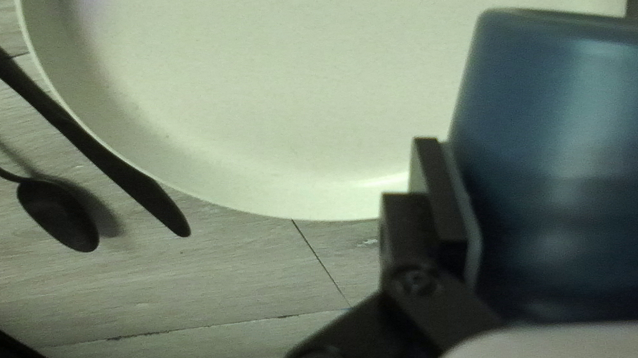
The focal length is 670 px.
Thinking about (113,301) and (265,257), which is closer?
(265,257)

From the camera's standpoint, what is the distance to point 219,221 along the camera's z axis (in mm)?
447

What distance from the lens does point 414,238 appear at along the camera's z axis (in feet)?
0.406

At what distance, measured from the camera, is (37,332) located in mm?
599

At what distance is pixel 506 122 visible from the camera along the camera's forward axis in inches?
5.25

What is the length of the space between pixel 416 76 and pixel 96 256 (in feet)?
0.931

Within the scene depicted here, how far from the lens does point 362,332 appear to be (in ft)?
0.349

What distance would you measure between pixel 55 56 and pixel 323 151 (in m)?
0.146

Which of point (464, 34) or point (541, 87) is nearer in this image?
point (541, 87)

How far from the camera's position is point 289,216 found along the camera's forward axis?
1.283 feet

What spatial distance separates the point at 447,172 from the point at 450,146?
0.080ft

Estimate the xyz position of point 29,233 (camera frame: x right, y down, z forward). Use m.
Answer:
(-0.199, 0.038, 0.466)

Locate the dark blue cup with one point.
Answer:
[624, 101]

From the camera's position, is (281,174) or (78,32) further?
(281,174)

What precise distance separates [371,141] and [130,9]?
141mm

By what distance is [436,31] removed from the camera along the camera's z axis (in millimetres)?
306

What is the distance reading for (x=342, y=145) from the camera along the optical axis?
371 mm

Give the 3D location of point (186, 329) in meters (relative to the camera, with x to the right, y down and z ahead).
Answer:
(-0.114, 0.130, 0.583)
